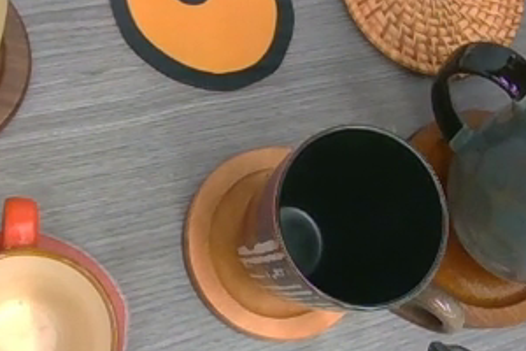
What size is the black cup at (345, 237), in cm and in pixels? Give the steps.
Actual size ≈ 7.0 cm
Edges: (324, 310), (377, 128)
Apparent size = √((377 - 324)² + (310 - 128)²) = 190 px
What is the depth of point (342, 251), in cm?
32.9
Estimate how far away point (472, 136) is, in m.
0.324
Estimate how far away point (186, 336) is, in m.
0.340
